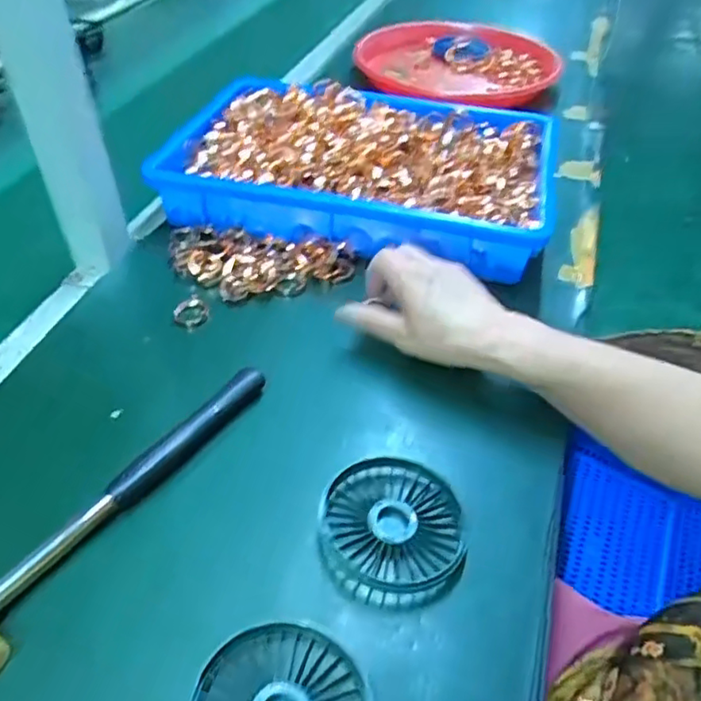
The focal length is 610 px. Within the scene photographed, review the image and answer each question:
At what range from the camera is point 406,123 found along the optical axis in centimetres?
65.0

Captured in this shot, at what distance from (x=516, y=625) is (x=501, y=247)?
29.6cm

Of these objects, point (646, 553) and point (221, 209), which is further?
point (646, 553)

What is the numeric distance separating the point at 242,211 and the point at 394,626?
0.367 m

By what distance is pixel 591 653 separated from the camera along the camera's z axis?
0.517m

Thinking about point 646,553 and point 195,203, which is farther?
point 646,553

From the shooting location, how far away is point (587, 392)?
411 mm

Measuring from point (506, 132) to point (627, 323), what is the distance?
1.367 meters

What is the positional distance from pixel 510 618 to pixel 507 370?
156 millimetres

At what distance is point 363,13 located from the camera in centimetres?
152.9

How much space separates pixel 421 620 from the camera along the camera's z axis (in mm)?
336

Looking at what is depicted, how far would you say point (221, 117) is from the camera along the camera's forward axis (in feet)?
2.012

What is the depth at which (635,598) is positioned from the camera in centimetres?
78.0

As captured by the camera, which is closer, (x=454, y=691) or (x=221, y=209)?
(x=454, y=691)

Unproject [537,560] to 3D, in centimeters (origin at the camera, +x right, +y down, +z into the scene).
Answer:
(11.1, 12.4, 36.3)

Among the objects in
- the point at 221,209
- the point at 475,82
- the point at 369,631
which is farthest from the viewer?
the point at 475,82

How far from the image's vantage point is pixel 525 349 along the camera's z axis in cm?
41.1

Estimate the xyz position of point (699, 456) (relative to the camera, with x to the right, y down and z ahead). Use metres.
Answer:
(0.222, 0.068, 0.393)

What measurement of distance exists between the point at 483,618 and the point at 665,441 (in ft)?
0.561

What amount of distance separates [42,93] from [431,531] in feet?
1.359

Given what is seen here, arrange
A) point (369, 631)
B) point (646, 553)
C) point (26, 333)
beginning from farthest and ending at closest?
point (646, 553)
point (26, 333)
point (369, 631)

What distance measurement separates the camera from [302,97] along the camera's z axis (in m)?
0.656

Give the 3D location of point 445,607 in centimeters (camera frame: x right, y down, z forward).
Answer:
(5.3, 14.3, 34.0)
